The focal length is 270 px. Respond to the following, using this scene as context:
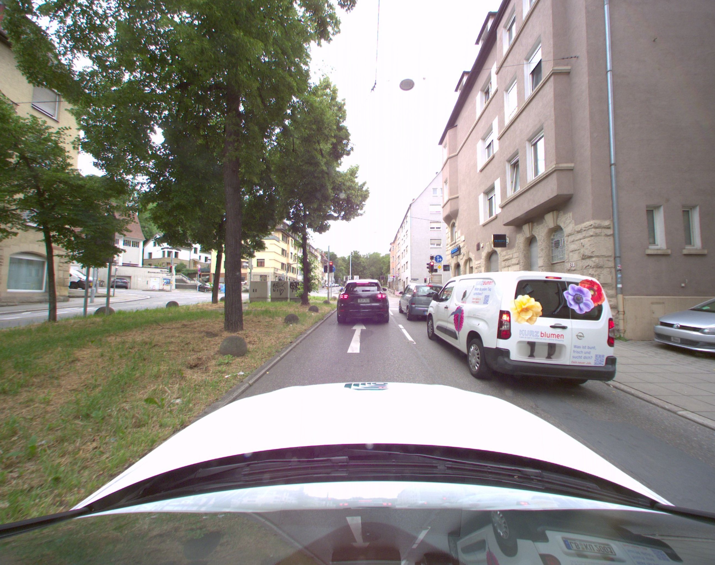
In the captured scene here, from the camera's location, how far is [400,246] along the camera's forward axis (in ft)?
181

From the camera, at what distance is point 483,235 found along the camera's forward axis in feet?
50.6

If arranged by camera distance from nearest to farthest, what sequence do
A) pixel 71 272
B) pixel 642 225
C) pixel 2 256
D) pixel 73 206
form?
pixel 73 206 → pixel 642 225 → pixel 2 256 → pixel 71 272

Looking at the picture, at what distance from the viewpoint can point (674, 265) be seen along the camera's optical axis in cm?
770

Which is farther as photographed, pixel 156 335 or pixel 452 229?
pixel 452 229

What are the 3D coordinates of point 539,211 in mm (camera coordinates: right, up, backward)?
(6748, 2603, -10185)

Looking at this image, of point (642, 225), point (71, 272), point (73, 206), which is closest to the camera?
point (73, 206)

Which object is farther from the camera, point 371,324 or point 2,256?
point 2,256

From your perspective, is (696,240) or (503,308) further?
(696,240)

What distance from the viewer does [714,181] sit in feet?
25.6

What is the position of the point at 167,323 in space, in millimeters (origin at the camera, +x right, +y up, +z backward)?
(-5343, -1143, -7318)

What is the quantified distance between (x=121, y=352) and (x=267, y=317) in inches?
187

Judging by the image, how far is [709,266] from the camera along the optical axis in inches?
302

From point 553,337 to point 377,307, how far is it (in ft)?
20.3

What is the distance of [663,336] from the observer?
6.53 metres

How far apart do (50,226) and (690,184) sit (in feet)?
58.7

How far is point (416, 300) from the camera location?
35.7 feet

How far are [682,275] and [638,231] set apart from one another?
1714mm

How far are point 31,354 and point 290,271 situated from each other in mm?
59245

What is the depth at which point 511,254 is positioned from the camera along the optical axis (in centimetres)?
1244

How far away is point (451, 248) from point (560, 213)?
12153 millimetres

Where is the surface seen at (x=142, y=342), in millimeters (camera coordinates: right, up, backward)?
(-4388, -1214, -5335)

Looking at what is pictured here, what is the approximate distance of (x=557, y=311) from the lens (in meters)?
3.87
